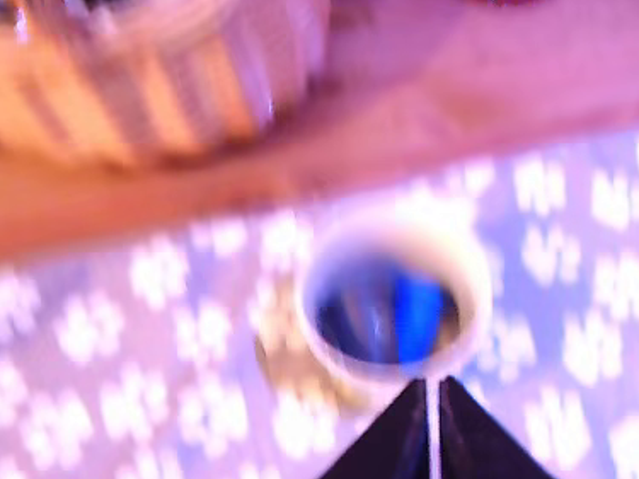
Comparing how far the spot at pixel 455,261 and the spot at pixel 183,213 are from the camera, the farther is the spot at pixel 183,213.
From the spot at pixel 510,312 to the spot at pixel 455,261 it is 2.7 inches.
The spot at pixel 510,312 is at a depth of 15.2 inches.
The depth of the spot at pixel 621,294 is 15.1 inches.
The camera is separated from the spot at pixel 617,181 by 16.2 inches.
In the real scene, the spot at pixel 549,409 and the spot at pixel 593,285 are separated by 2.8 inches, point to point.
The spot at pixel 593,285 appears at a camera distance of 15.2 inches.
